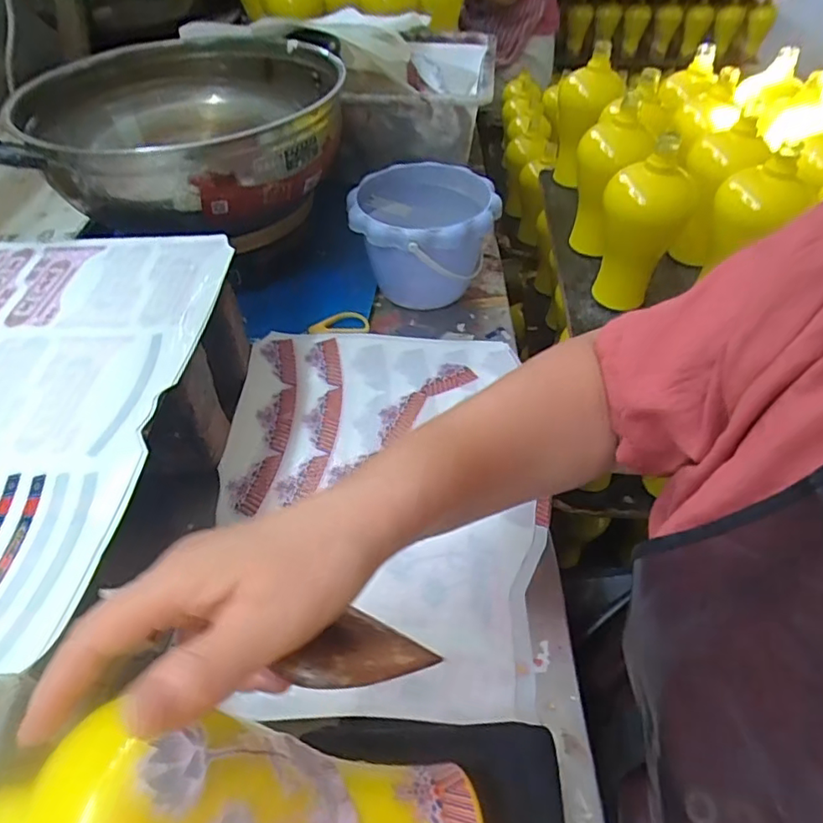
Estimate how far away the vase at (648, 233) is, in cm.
72.9
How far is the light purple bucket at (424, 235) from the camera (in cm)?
63.8
